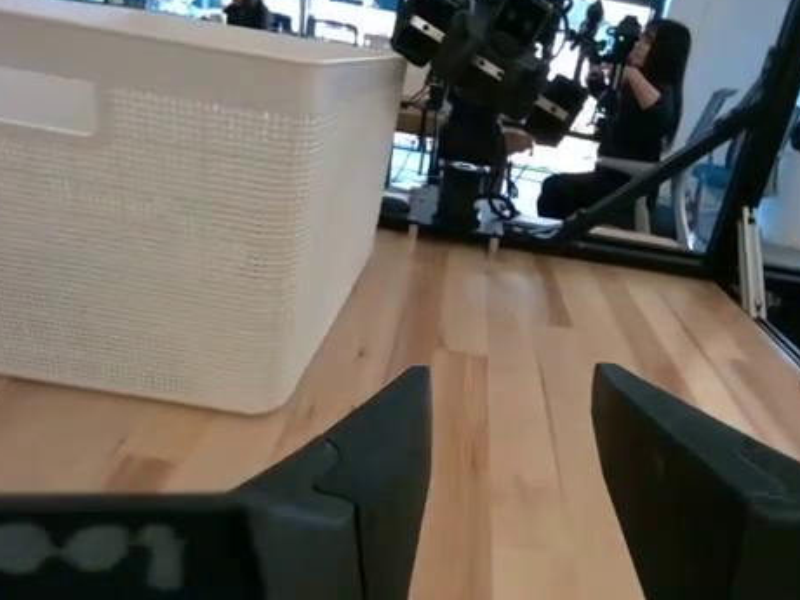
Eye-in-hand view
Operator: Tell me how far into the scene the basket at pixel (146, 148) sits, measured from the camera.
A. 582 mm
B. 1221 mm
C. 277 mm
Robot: C.
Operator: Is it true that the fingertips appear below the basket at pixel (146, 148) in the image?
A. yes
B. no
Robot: A.
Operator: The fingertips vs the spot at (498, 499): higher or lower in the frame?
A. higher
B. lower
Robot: A.
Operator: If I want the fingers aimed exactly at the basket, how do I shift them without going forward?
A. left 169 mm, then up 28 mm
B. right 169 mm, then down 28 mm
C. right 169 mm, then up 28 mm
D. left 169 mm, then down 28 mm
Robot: A.
